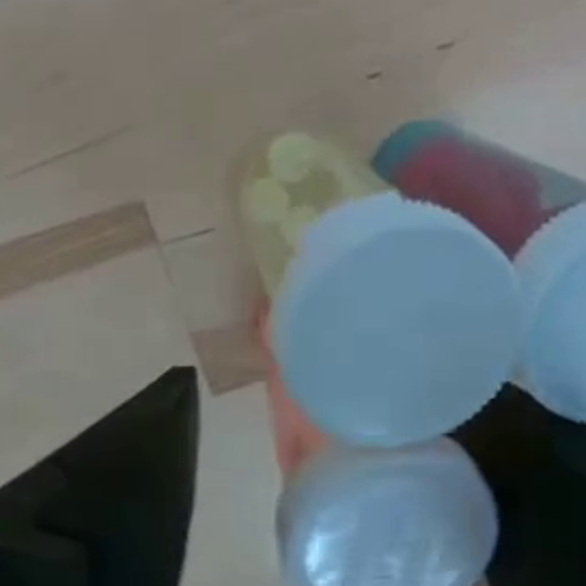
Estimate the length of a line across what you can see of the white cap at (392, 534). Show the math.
Physical span ≈ 2.5 cm
Edge pixels: (279, 541), (498, 528)
Span in the image = √((498 − 279)² + (541 − 528)²) = 219 px
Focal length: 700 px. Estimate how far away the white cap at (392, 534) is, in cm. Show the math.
Distance = focal length × physical span / span in the image = 700 × 2.5 / 219 = 8.0 cm
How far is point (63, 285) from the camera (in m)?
0.12
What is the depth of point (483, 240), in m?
0.07
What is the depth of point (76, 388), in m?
0.13
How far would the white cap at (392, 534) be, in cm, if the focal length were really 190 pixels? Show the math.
Distance = focal length × physical span / span in the image = 190 × 2.5 / 219 = 2.2 cm
